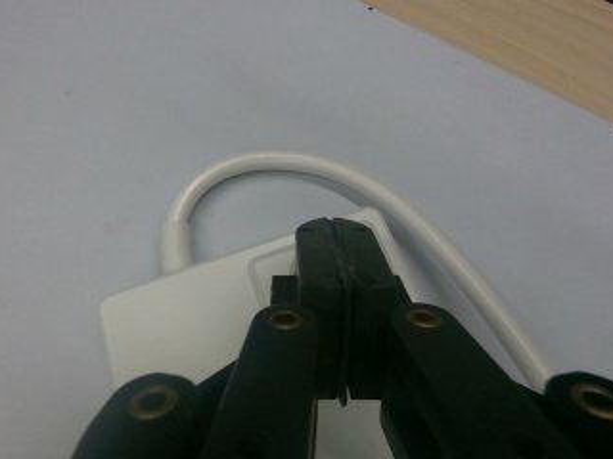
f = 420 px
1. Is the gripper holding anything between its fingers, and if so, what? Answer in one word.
Nothing
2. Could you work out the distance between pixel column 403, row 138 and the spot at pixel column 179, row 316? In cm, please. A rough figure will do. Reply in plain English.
roughly 11 cm
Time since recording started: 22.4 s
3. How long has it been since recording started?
22.4 seconds
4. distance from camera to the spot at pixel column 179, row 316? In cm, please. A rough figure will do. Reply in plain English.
11 cm or so.
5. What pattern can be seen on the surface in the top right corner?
It has a light wood-grain pattern.
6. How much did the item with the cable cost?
The photo can't show what it cost, so I can't tell.
